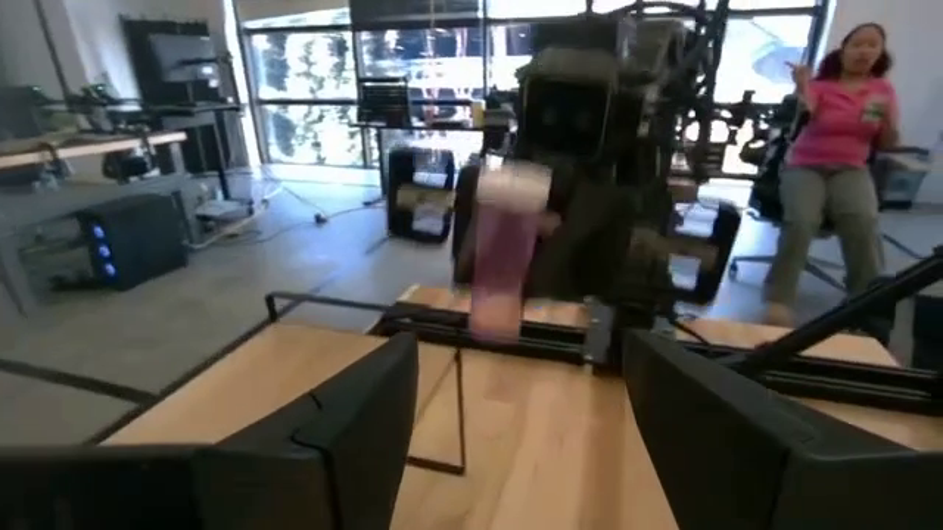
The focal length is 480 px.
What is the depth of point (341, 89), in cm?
438.8
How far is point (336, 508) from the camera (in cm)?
6.1
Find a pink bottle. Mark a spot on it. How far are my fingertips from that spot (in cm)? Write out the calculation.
Where the fingertips would meet: at (520, 353), depth ≈ 11.0 cm
Pink bottle: at (512, 184), depth ≈ 17.5 cm
Ahead = object depth - fingertip depth = 17.5 - 11.0 = 6.5 cm
Right of the fingertips ≈ 0.3 cm
Down from the fingertips ≈ -5.0 cm
Straight-line distance = √(ahead² + right² + down²) = √(6.5² + 0.3² + (-5.0)²) = 8.2 cm
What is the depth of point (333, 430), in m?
0.062
